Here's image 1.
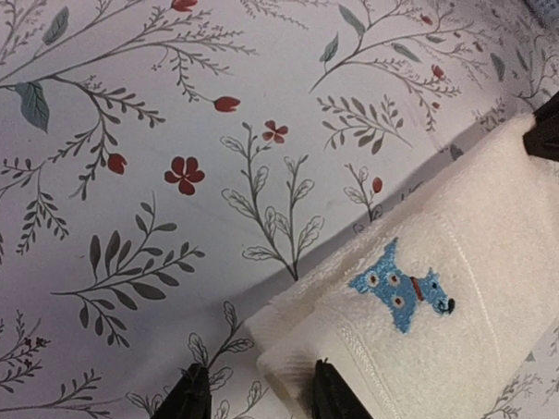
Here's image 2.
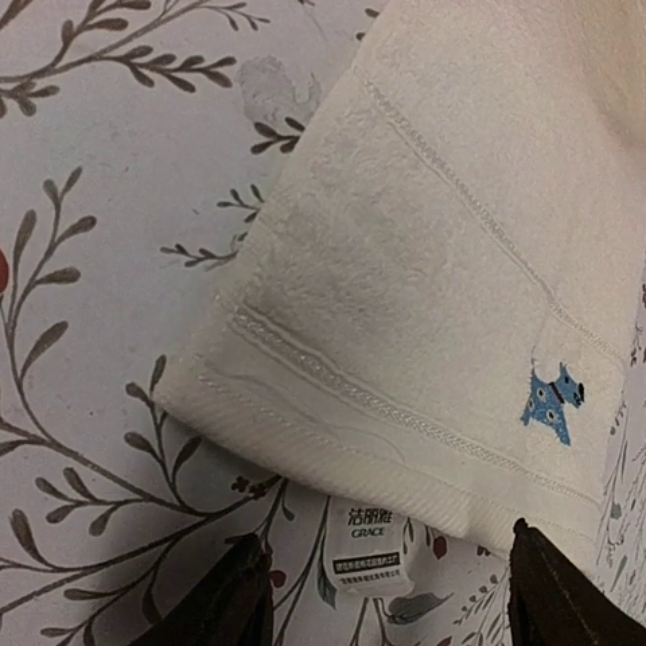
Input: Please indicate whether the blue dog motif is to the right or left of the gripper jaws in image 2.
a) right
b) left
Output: a) right
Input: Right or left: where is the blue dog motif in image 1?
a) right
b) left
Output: a) right
